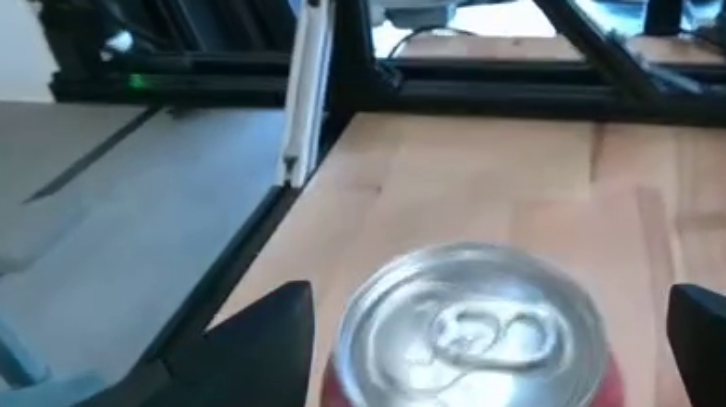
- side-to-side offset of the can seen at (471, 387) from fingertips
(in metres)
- left by 0.006 m
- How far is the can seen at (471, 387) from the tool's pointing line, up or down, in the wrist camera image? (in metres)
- down by 0.014 m
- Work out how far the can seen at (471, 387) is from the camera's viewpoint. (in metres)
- 0.110 m
